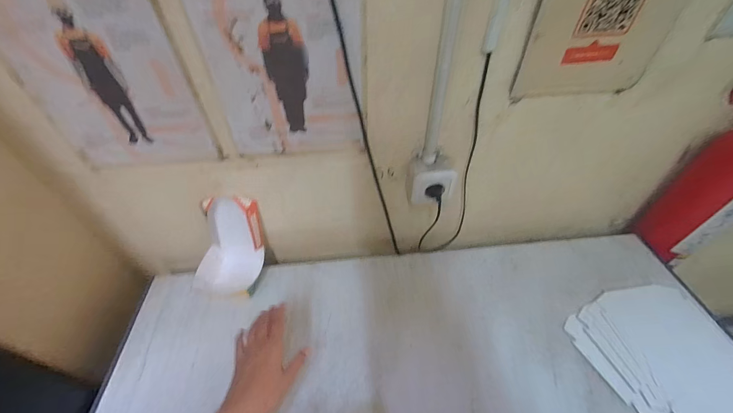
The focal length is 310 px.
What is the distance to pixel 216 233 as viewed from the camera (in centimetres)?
62.8

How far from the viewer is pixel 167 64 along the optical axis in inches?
16.09

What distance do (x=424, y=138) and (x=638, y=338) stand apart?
53.1 centimetres

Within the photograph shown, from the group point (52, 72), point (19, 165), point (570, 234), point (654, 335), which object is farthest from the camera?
point (570, 234)

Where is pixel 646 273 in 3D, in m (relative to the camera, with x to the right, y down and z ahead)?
(0.591, 0.141, 0.651)

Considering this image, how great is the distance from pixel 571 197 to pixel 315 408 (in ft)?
2.277

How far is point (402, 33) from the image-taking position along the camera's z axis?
1.368 feet

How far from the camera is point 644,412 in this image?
1.549 ft

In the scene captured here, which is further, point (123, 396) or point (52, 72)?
point (123, 396)

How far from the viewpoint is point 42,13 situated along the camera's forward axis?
0.352 metres

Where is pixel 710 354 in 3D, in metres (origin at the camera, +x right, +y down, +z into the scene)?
(0.592, 0.255, 0.531)

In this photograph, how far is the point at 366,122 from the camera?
498 mm

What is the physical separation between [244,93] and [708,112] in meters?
0.793

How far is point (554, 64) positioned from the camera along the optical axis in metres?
0.452

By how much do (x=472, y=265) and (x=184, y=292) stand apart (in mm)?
588

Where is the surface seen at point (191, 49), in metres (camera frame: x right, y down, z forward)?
(-0.226, -0.203, 0.399)

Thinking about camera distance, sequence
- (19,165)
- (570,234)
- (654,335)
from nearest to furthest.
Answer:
(19,165)
(654,335)
(570,234)

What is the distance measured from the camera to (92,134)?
0.466m

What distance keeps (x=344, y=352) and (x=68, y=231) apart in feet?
1.796

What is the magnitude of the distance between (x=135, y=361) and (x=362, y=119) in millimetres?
565

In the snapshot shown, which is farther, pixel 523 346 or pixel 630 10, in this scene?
pixel 523 346

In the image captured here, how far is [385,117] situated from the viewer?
0.502m

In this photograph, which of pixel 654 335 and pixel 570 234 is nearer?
pixel 654 335
